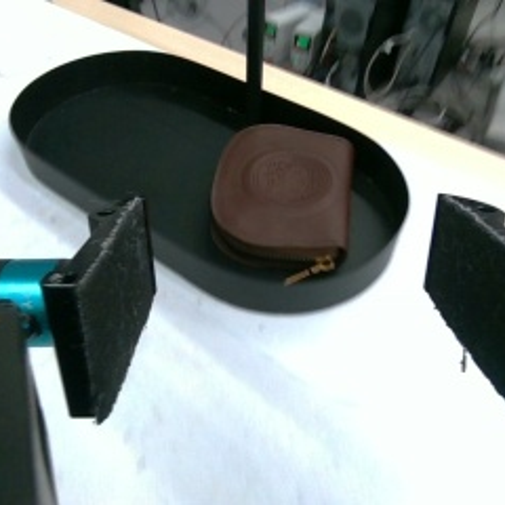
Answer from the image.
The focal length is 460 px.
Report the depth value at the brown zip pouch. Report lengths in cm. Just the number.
27.3
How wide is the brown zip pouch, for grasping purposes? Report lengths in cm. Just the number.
8.2
